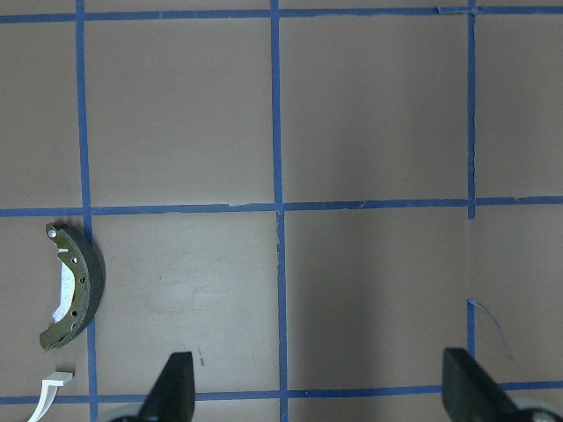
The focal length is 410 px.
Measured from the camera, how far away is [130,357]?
515 millimetres

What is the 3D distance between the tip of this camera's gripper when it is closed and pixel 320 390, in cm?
40.1

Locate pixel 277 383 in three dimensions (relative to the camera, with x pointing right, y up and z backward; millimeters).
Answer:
(-8, -218, -520)

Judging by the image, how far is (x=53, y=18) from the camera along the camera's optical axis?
497 millimetres

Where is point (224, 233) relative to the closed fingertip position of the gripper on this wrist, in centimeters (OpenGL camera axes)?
(-8.6, 3.1, -35.1)

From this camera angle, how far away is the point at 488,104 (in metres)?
0.510

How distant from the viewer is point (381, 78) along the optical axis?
50.7cm

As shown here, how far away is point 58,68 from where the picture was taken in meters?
0.499

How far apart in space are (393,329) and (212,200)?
0.925ft

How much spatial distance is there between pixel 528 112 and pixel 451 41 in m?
0.131

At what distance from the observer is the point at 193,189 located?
20.02 inches

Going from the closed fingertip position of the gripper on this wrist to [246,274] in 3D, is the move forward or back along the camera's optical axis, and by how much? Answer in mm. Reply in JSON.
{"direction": "forward", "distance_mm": 354}

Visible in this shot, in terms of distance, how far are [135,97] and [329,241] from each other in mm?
299

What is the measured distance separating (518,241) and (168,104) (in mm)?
473

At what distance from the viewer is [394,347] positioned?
520 mm

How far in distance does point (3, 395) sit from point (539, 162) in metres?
0.740

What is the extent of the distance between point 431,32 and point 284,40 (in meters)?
0.183

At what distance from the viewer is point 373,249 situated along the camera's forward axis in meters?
0.515

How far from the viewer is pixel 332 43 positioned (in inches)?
19.85

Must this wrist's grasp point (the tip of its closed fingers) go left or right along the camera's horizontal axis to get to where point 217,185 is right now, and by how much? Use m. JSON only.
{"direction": "left", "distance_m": 0.095}

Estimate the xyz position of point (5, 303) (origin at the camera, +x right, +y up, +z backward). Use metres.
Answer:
(-0.349, -0.114, -0.510)

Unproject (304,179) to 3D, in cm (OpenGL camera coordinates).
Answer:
(2.6, 4.1, -51.0)
